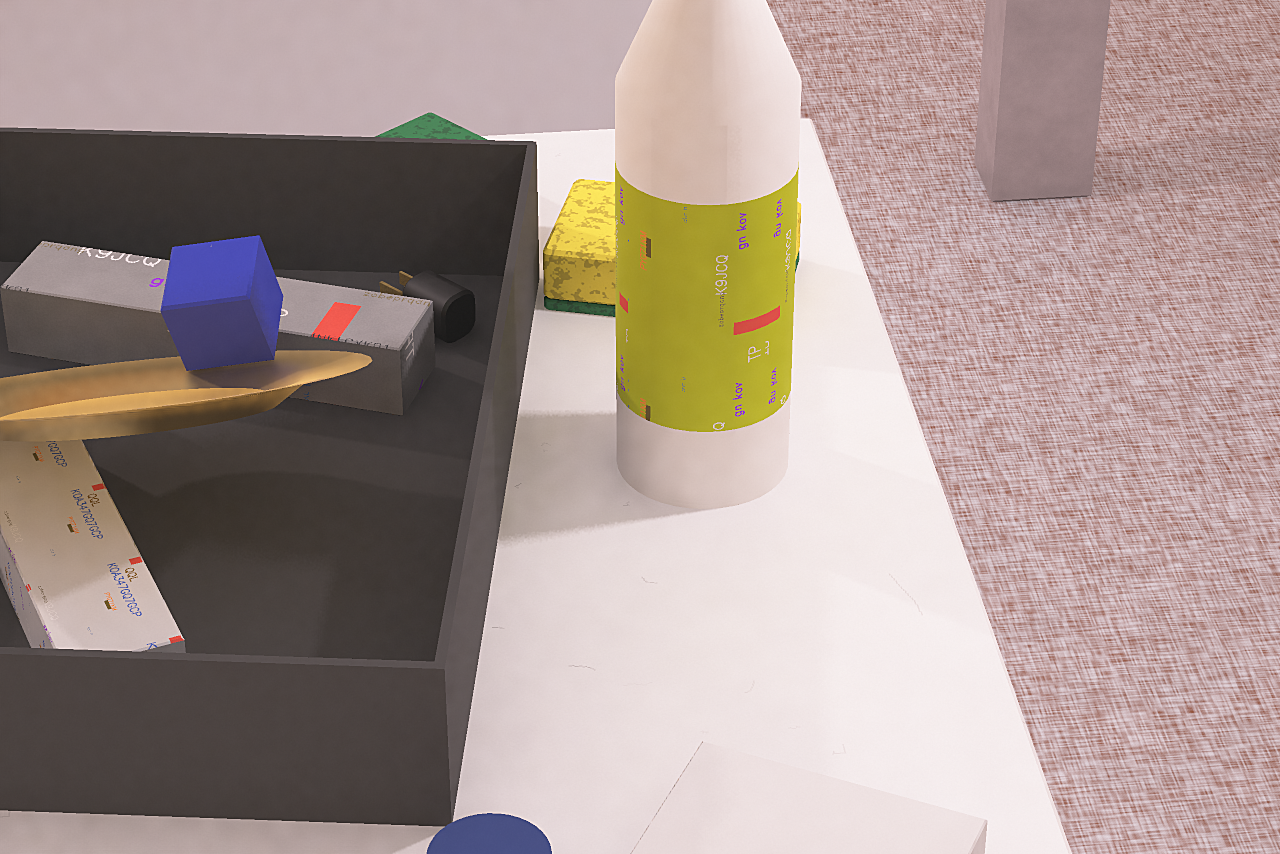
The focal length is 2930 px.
Prompt: Range to the box at pixel 129,325 (m)?
Response: around 1.34 m

Prompt: the charger at pixel 445,300 further from lens than the spot at 389,720
Write 1 for yes and 0 for no.
Response: 1

Prompt: Tell me how far into the scene the plate at pixel 155,390 sits, measured from the camera. Answer in m.
Response: around 1.26 m

Prompt: Depth-wise, which is further back, the spot at 178,383 or the spot at 23,60?
Response: the spot at 23,60

